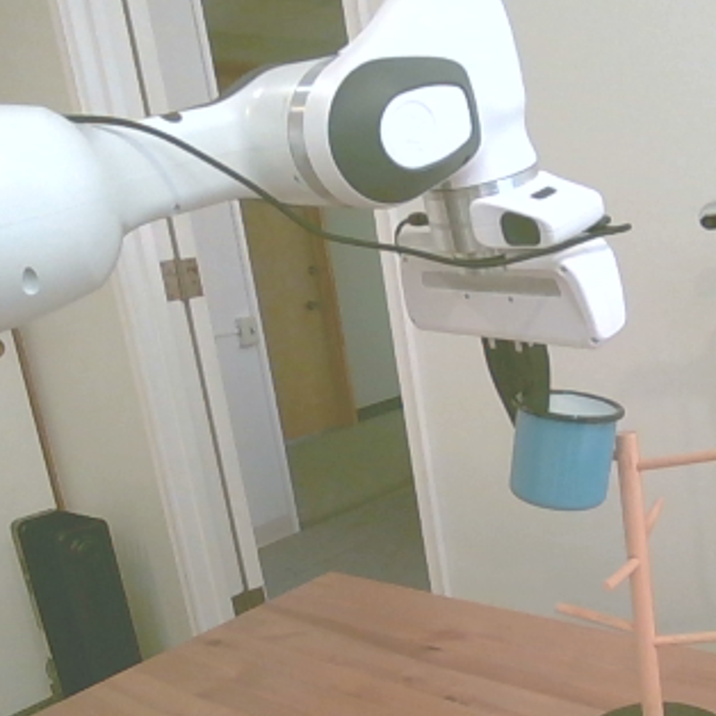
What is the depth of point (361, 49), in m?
0.55
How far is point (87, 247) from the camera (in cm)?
44.9
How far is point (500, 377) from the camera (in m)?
0.74
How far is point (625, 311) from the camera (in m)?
0.65
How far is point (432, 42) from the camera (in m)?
0.56
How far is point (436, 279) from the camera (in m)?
0.72
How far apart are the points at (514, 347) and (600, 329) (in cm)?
9.5
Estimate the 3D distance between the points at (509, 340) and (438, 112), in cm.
20.0
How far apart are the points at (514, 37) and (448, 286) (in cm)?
18.7
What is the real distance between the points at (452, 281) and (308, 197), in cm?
14.2
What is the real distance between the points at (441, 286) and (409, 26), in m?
0.21
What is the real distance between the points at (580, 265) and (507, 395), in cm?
15.8
